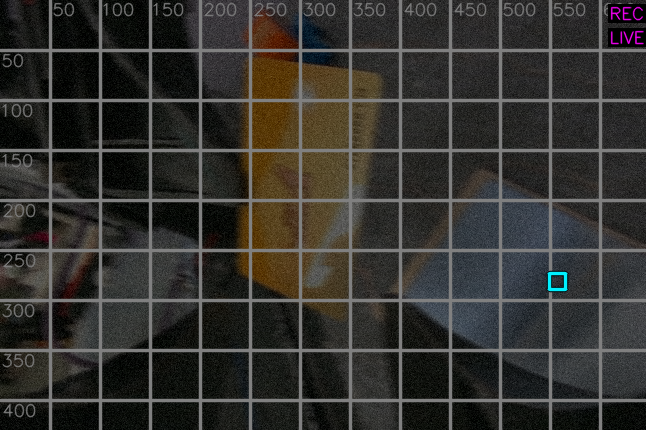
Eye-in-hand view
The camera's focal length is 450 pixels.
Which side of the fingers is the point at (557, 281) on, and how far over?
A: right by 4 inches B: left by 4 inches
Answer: A
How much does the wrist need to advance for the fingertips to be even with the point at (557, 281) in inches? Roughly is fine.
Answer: 1 inch.
